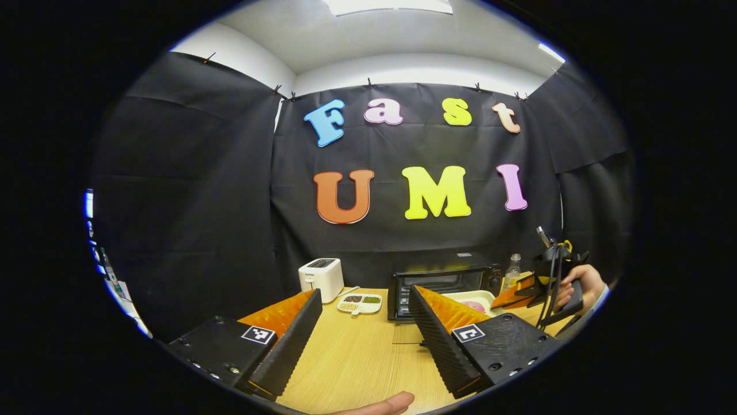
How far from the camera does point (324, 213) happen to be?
3.139ft

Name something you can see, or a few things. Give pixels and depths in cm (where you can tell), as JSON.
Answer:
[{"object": "white toaster", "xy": [321, 277], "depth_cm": 62.2}, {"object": "electric oven", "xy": [440, 288]}, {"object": "wooden table", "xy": [357, 357]}]

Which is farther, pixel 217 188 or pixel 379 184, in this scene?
pixel 379 184

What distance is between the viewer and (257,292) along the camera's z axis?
74.2 centimetres

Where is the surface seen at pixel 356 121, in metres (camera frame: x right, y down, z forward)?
(-0.055, -0.606, 0.982)

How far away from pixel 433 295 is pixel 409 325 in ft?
1.561

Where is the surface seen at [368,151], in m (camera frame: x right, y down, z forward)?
(0.013, -0.365, 0.959)

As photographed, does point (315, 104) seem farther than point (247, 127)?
Yes

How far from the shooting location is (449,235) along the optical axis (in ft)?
2.840

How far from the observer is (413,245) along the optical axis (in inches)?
34.84

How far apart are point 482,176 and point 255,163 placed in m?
1.220

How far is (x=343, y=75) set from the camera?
1.127 m

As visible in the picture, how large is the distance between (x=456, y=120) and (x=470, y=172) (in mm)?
392

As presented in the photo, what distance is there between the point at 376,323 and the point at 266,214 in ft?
2.563

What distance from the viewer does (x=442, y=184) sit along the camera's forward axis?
0.893 metres

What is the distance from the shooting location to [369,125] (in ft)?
3.187

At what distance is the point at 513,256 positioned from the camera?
1.626ft

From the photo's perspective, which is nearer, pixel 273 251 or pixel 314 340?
pixel 314 340
